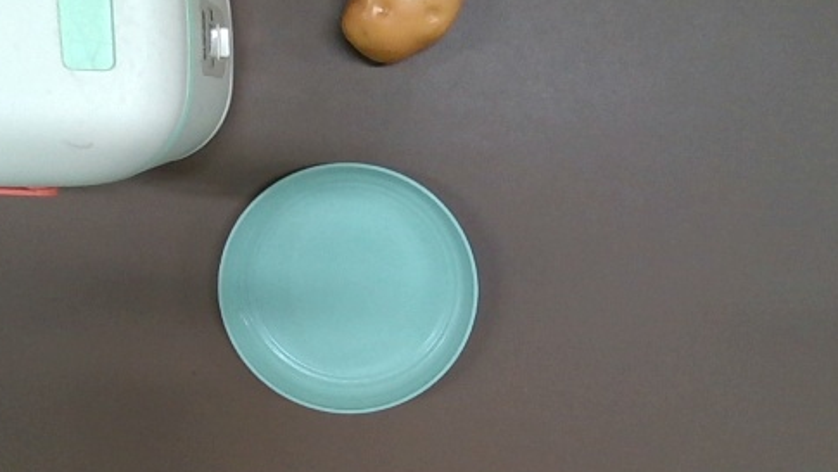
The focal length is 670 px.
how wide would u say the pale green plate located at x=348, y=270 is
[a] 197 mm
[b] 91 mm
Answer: [a] 197 mm
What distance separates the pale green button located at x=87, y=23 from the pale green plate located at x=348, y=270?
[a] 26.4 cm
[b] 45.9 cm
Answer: [a] 26.4 cm
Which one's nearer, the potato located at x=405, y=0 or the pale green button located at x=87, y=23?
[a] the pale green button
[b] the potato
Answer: [a] the pale green button
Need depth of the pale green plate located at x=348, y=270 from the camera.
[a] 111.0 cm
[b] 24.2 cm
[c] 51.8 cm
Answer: [c] 51.8 cm
